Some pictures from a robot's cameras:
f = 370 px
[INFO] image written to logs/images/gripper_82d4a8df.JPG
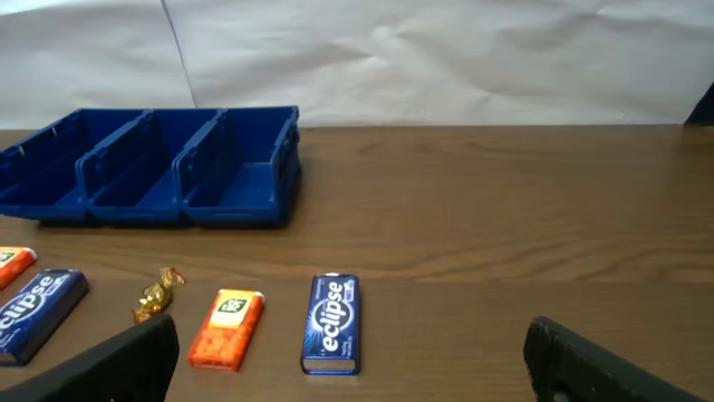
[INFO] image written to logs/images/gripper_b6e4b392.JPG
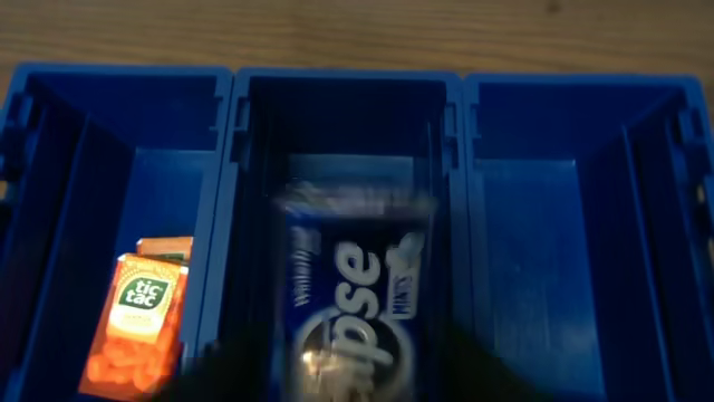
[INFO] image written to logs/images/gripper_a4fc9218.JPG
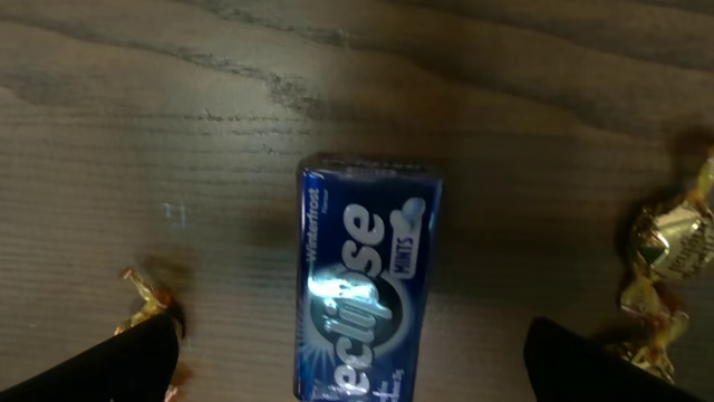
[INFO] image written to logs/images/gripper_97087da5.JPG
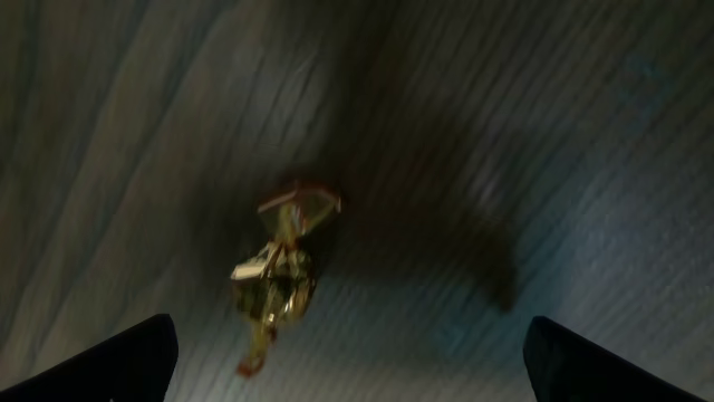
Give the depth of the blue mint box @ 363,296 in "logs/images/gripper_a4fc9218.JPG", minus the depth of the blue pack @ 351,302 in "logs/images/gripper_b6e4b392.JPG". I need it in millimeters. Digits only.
22

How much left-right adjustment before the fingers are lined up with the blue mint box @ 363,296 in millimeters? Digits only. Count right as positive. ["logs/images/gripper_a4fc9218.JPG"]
2

